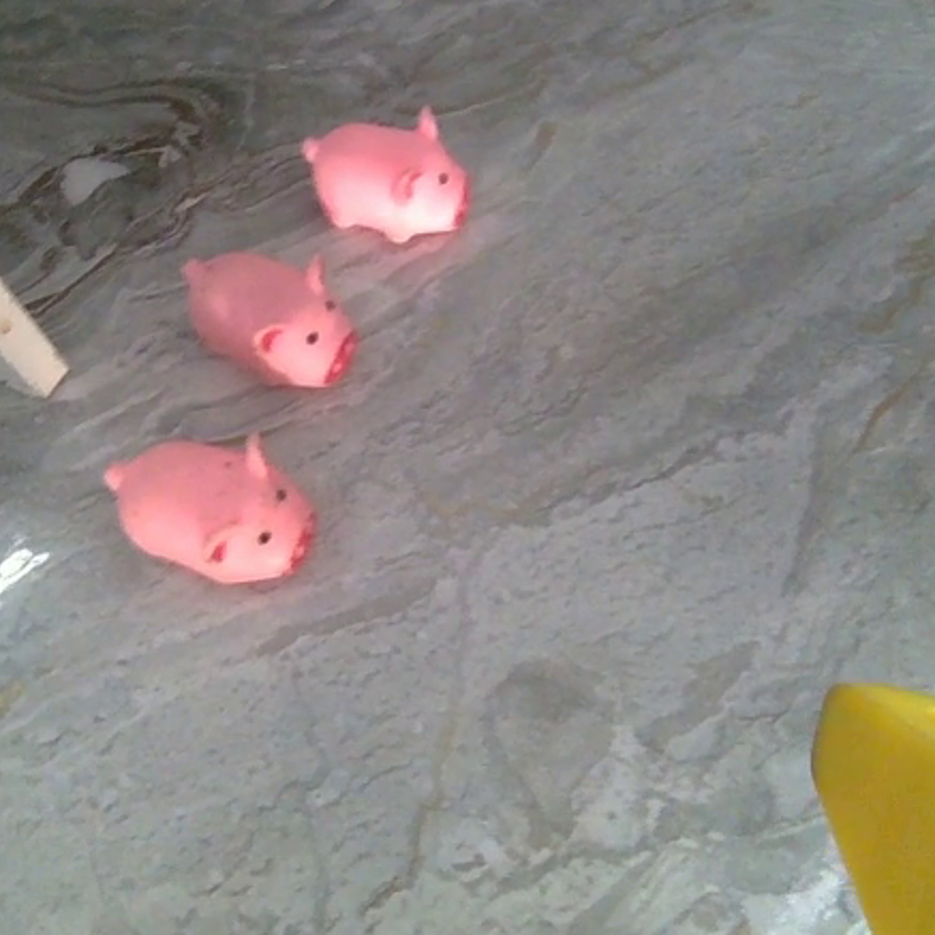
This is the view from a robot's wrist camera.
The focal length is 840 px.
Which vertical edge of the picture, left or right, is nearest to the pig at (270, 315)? left
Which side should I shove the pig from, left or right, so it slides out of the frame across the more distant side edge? left
